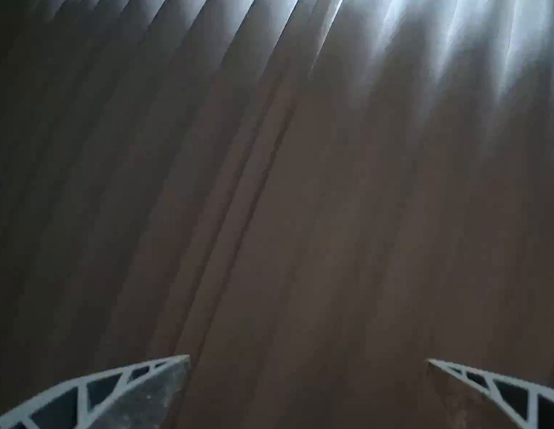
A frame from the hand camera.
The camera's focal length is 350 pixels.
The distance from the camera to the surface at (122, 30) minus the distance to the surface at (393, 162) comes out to 49 cm.
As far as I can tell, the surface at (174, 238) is 124 cm from the camera.
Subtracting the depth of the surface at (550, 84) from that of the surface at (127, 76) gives 43 cm.
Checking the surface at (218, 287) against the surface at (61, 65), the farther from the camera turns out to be the surface at (61, 65).
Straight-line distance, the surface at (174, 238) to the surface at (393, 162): 78 cm.
